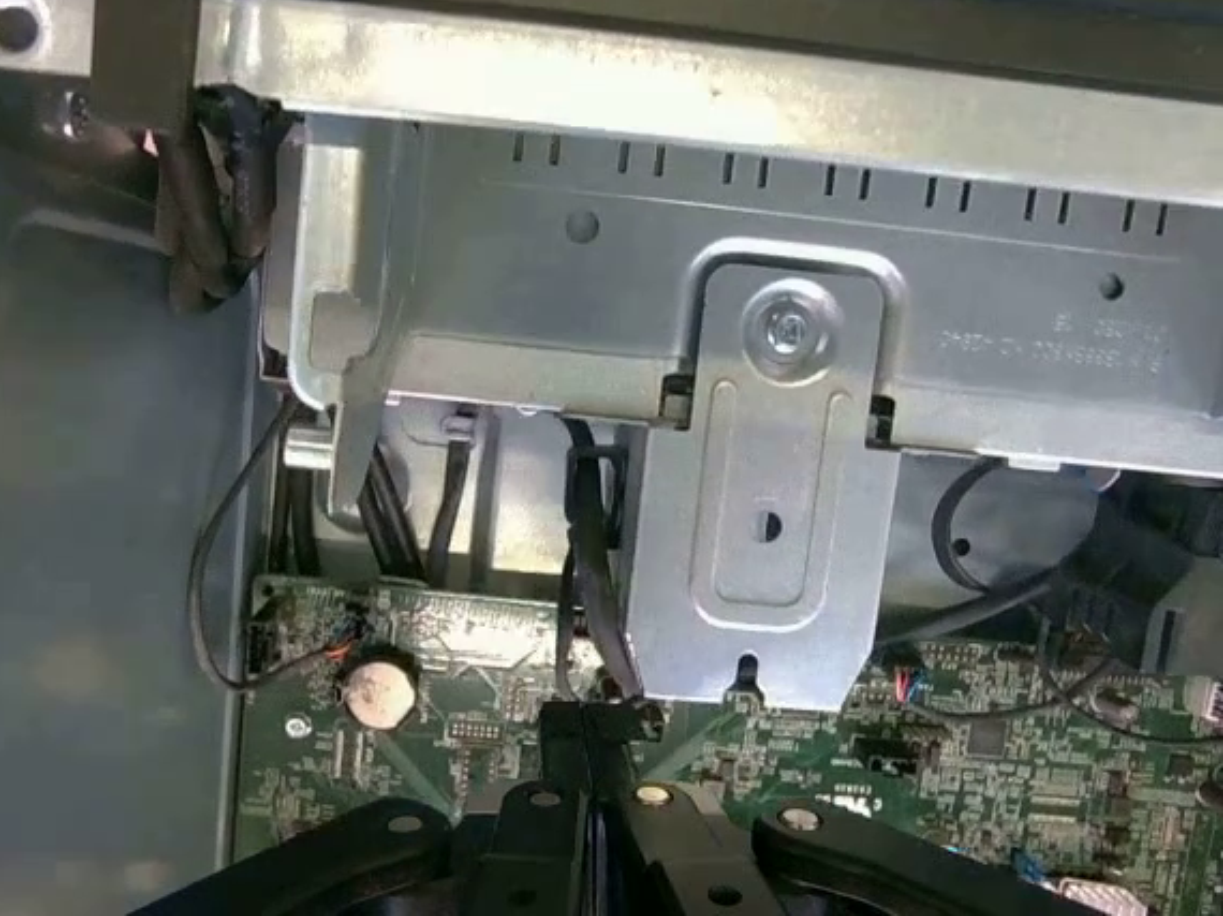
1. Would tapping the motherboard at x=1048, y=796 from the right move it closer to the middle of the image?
yes
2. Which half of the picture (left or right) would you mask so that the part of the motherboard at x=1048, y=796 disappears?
right
